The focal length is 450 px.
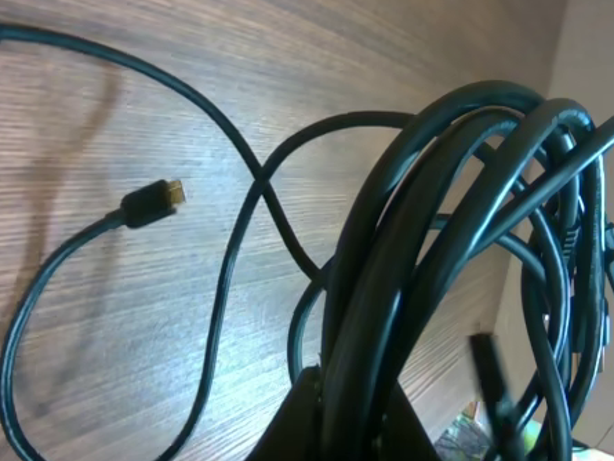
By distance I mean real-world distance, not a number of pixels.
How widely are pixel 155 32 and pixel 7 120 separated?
2.95 inches

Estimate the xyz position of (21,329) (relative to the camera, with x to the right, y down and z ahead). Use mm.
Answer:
(-121, 42, 201)

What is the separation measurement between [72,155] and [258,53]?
0.118 m

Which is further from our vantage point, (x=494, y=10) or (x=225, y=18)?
(x=494, y=10)

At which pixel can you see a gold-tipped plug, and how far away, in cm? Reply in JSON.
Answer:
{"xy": [160, 196], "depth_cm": 21.9}

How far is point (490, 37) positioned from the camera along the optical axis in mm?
498

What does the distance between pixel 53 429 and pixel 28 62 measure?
0.168 meters

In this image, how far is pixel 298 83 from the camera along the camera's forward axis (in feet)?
0.955

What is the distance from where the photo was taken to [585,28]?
2.252 feet

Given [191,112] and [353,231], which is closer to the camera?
[353,231]

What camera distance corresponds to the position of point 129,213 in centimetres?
22.0

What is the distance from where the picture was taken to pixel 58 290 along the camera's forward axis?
21.2 cm

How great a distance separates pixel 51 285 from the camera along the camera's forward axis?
0.686 ft

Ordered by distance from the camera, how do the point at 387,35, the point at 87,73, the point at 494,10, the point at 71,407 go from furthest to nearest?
the point at 494,10 > the point at 387,35 > the point at 71,407 > the point at 87,73

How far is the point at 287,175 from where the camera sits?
12.02 inches

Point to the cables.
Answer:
[458, 218]

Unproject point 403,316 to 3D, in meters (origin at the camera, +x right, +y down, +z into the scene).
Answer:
(0.017, 0.015, 0.076)

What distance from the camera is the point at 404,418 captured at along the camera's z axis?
6.9 centimetres

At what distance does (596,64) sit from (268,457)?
0.839 metres
